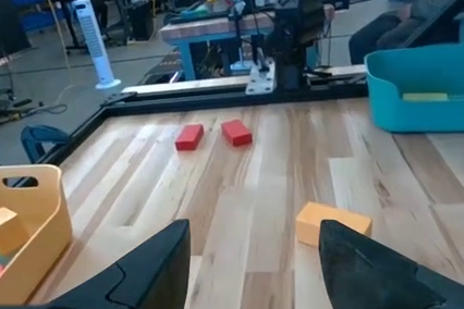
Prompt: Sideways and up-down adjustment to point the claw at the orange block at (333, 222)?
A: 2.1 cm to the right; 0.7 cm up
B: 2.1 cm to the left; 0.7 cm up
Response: A

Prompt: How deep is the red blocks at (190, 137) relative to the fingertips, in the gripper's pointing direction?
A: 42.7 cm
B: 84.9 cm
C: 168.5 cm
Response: A

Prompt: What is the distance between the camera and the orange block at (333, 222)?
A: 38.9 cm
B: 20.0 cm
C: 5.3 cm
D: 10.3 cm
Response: D

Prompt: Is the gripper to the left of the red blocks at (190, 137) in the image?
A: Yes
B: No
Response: B

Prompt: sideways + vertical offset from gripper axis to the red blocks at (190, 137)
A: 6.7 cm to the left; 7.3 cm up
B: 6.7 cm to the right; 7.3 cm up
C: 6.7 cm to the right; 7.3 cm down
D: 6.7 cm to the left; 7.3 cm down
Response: D

